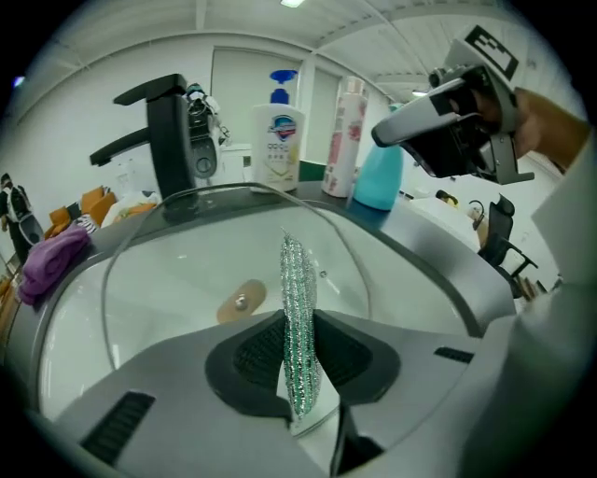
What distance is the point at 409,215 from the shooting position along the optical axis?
23.3 cm

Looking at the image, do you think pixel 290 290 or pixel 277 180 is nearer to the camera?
pixel 290 290

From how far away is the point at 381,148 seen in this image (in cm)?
19.1

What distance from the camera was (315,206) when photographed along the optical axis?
22.5 cm

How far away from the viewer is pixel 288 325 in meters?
0.092

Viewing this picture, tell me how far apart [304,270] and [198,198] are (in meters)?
0.195

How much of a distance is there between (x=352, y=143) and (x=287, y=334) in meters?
0.270

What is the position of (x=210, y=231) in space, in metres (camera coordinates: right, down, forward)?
(-0.118, -0.012, 0.170)

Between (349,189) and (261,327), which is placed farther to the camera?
(349,189)

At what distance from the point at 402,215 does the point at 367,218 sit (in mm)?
95

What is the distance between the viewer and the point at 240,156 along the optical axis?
69.56 inches

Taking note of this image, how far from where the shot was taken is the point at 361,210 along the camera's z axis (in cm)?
21.8

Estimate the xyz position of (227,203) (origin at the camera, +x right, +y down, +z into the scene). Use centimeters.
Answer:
(-10.8, -5.6, 19.6)

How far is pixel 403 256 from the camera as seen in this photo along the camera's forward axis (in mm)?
150

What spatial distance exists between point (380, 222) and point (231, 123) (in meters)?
2.763

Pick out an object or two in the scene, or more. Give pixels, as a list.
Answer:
- lid (177, 272)
- knob (242, 302)

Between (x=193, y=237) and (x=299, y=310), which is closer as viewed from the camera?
(x=299, y=310)

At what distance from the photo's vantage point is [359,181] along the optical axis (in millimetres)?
236
